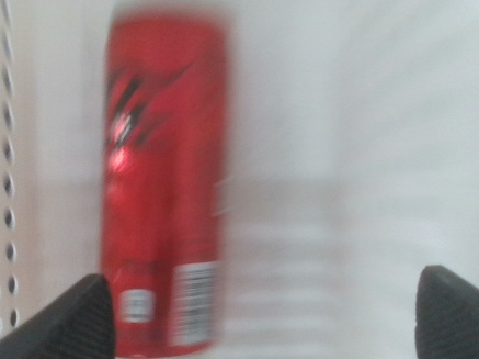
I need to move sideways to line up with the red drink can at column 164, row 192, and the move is 3.7 centimeters left.
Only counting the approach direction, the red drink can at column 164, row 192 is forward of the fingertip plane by 8.0 centimeters.
